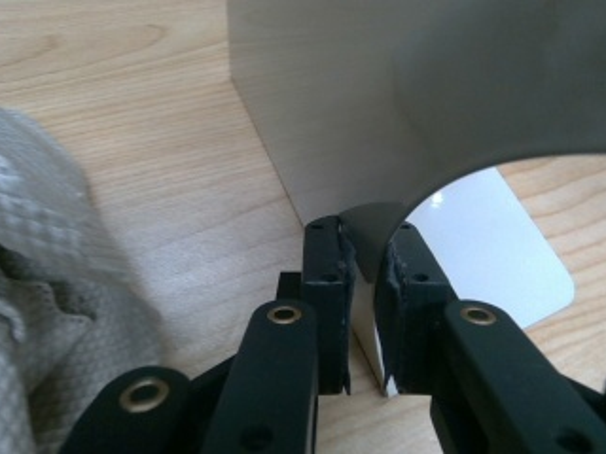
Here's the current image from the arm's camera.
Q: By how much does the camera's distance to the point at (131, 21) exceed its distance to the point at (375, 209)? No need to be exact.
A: 9 cm
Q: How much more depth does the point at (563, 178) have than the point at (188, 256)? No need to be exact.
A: 4 cm
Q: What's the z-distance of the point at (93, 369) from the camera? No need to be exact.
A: 11 cm
